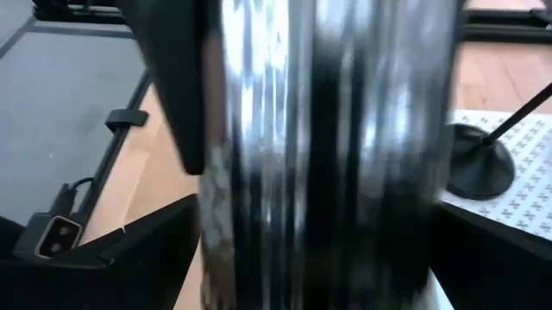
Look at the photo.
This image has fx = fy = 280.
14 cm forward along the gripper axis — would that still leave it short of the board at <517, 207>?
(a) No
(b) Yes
a
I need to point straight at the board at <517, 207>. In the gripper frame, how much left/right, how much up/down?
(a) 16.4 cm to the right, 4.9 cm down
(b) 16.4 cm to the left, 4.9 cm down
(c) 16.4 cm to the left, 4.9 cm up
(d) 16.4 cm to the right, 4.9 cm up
a
